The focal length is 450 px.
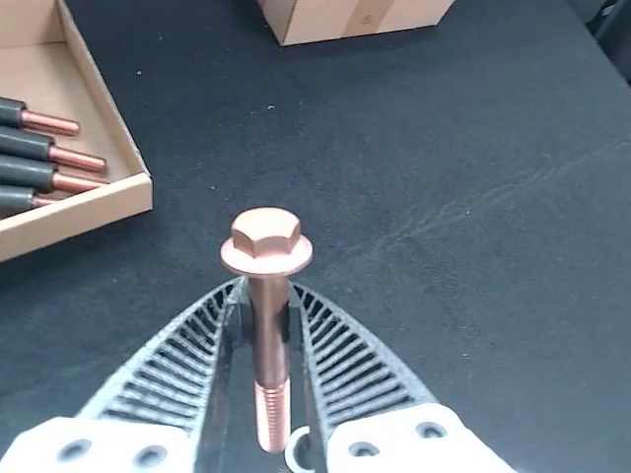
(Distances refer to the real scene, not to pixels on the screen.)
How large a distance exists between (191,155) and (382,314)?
177 millimetres

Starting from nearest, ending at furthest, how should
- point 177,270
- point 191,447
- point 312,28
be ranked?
point 191,447, point 177,270, point 312,28

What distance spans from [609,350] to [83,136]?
44.3 cm

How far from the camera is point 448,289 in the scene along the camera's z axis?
350 millimetres

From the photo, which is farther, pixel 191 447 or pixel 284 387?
pixel 284 387

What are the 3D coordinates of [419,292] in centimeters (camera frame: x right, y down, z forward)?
(8.6, 4.8, 33.9)

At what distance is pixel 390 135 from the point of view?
0.399 m

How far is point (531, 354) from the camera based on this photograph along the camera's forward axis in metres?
0.351

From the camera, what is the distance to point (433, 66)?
1.511ft

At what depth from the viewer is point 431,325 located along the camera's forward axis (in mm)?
330

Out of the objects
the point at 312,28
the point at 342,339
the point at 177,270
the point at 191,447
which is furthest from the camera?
the point at 312,28

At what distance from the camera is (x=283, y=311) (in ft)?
0.405

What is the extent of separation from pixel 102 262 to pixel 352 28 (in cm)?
30.2

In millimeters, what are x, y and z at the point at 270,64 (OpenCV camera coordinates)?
(-30, -140, 384)

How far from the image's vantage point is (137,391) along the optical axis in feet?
0.286

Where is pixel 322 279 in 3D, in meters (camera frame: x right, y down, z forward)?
(0.012, 0.036, 0.315)

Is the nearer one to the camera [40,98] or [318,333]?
[318,333]

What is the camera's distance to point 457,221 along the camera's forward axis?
0.385 m

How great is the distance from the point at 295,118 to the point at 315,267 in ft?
0.425

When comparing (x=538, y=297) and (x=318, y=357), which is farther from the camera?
(x=538, y=297)

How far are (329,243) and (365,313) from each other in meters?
0.056

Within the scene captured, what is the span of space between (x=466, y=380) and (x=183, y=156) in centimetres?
25.6

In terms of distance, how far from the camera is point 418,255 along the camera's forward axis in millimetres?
354
